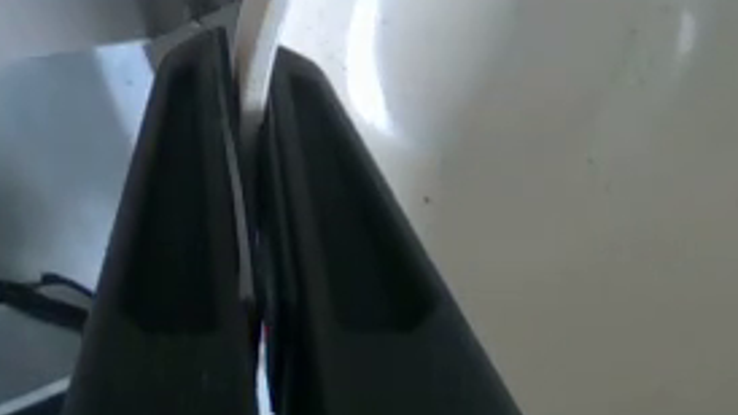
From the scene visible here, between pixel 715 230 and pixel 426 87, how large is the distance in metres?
0.07

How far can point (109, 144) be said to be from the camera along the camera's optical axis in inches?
41.75

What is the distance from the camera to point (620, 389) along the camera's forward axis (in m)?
0.19

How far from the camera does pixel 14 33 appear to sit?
0.83 metres

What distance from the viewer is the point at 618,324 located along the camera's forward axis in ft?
0.66

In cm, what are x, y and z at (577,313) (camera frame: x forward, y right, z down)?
(19.9, 4.1, 2.1)

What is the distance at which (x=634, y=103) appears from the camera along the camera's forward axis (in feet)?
0.68

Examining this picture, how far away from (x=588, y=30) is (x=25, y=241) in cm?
90.1

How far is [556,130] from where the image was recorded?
20.3 cm

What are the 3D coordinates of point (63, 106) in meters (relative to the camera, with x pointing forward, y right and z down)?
(1.010, -0.366, -0.120)

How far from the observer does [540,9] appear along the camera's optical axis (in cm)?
19.3

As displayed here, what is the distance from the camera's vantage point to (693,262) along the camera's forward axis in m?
0.20

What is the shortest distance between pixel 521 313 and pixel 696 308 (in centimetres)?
3.6

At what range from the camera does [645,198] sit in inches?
8.14

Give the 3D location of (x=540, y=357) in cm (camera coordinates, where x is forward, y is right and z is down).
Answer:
(19.2, 3.3, 2.9)
